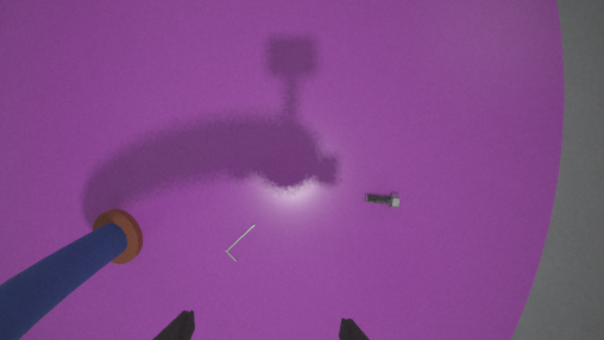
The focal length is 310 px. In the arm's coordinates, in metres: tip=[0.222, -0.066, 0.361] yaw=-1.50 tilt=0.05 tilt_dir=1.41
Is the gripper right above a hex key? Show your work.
Hex key: pixel (238, 240)
Where the gripper would land: (283, 204)
Offset right in the picture: about -0.063 m
Offset up in the picture: about -0.058 m
Picture right, in the arm's axes = (cos(yaw), sin(yaw)) = (cos(-1.50), sin(-1.50)) = (0.071, -0.997)
Picture up, in the arm's axes = (-sin(yaw), cos(yaw)) = (0.997, 0.071)
Move = offset right * picture right + offset up * picture up = -0.063 * (0.071, -0.997) + (-0.058) * (0.997, 0.071) = (-0.062, 0.059) m
Goal = tip + move = (0.222, -0.066) + (-0.062, 0.059) = (0.160, -0.007) m
Distance to move = sqrt((-0.062)^2 + 0.059^2) = 0.086 m
Lined up (within 0.02 m)? 0.086 >= 0.02, so no
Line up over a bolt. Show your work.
Bolt: pixel (385, 200)
Where the gripper would land: (283, 204)
Offset right in the picture: about 0.144 m
Offset up in the picture: about 0.017 m
Picture right, in the arm's axes = (cos(yaw), sin(yaw)) = (cos(-1.50), sin(-1.50)) = (0.071, -0.997)
Picture up, in the arm's axes = (-sin(yaw), cos(yaw)) = (0.997, 0.071)
Move = offset right * picture right + offset up * picture up = 0.144 * (0.071, -0.997) + 0.017 * (0.997, 0.071) = (0.027, -0.142) m
Goal = tip + move = (0.222, -0.066) + (0.027, -0.142) = (0.249, -0.208) m
Distance to move = sqrt(0.027^2 + (-0.142)^2) = 0.145 m
Already lined up (within 0.02 m)? 0.145 >= 0.02, so no
